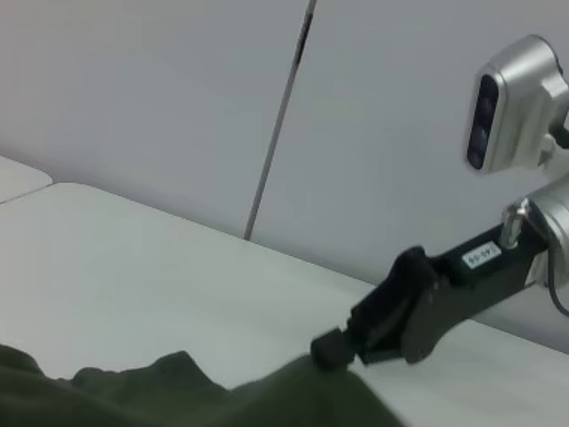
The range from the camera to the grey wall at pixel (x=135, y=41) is 0.822 m.
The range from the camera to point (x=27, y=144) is 0.869 m.
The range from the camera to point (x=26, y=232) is 0.689 m.
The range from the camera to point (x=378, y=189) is 0.803 m.
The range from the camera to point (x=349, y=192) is 0.809 m.
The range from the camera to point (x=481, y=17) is 0.754 m.
